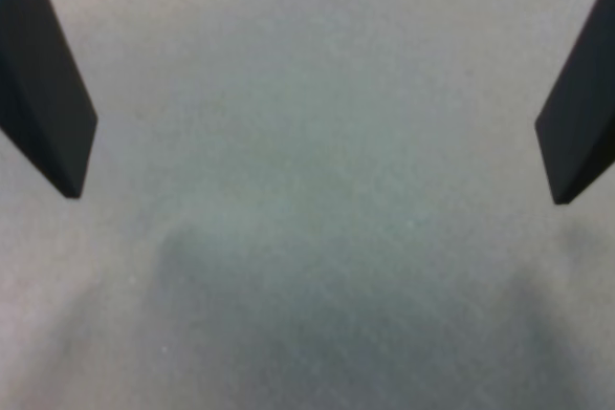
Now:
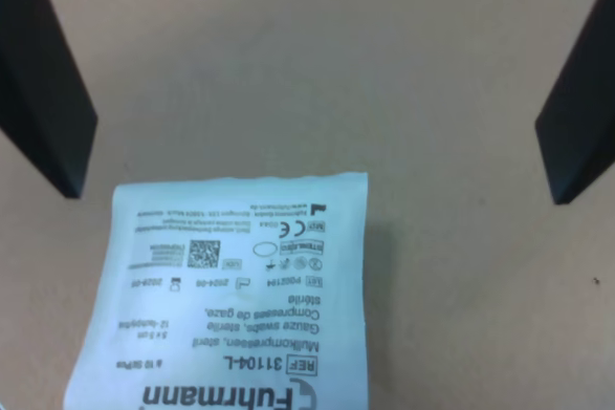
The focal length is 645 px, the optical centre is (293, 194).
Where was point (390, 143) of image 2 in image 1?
[424, 329]
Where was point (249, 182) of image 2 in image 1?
out of view
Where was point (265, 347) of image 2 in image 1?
out of view
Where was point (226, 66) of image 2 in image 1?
[158, 170]
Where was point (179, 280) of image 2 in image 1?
out of view
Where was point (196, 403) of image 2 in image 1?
out of view
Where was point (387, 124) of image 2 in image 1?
[419, 290]
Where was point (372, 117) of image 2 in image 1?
[393, 276]
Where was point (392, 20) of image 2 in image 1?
[433, 110]
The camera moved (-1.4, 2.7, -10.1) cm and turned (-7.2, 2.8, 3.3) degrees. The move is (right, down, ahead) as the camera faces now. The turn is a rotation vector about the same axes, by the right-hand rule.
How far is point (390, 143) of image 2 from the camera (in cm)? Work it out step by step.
In image 1: (424, 329)
Lens distortion: small
With the camera's turn undone = (424, 329) rotated by (7.2, -2.8, -3.3) degrees = (395, 239)
Parallax in y = 239 - 143 = 96 px
Pixels from centre = 239 - 194 = 45 px
Depth = (focal length * move down - pixels from centre * move ahead) / parallax = (645 * 2.7 - 45 * (-10.1)) / 96 = (1741.5 - (-454.5)) / 96 = 2196 / 96 = 22.9 cm
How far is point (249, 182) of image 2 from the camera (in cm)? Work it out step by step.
In image 1: out of view, so can't triangulate
Depth ≈ 18.2 cm
